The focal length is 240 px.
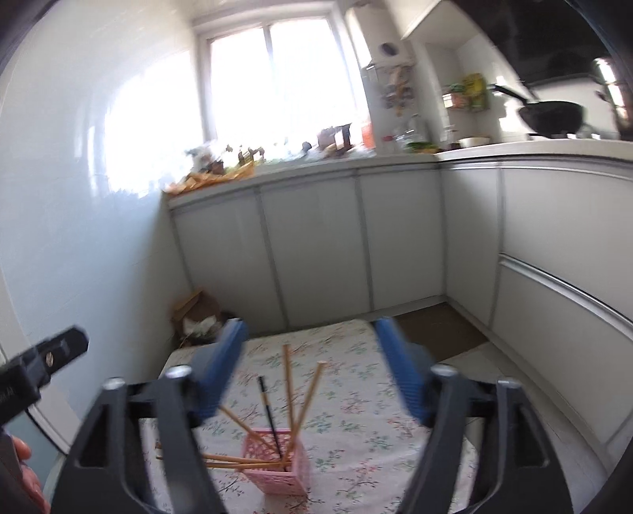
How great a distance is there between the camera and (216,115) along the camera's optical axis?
1.387 meters

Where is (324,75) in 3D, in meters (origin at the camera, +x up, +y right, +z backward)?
(1.314, 0.088, -1.349)

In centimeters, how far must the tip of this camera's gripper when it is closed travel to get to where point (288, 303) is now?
95.2

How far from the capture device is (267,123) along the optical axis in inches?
56.31

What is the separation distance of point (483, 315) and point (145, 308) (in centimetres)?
126.0

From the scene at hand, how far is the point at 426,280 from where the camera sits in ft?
3.598

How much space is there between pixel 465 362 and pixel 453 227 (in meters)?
0.581

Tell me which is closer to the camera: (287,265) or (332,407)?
(332,407)

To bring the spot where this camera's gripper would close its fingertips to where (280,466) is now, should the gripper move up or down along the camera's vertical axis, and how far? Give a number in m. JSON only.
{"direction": "down", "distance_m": 0.234}

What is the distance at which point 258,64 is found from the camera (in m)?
1.298

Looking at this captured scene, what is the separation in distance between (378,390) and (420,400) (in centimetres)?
41.3

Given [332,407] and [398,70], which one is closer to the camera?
[332,407]

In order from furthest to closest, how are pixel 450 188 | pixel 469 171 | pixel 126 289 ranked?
1. pixel 450 188
2. pixel 469 171
3. pixel 126 289

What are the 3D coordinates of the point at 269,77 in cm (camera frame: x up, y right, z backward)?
(129.3, -29.8, -133.5)

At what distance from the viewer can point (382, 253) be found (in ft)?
3.391

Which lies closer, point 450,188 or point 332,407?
point 332,407

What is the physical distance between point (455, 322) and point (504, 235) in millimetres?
531

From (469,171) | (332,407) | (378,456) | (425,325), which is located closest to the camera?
(378,456)

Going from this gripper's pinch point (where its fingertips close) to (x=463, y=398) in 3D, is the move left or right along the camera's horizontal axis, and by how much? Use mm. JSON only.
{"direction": "right", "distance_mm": 49}

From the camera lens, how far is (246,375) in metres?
0.510

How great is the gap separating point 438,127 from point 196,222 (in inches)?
56.20

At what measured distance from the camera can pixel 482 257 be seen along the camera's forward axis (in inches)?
30.57

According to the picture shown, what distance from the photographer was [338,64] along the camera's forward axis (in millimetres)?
1321

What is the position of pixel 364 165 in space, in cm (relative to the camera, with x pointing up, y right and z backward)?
(38.9, 21.4, -91.8)

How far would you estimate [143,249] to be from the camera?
2.282 ft

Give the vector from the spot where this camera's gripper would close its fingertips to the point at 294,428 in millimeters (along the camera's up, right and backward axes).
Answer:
(-177, -24, -130)

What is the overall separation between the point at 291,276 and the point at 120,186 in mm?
760
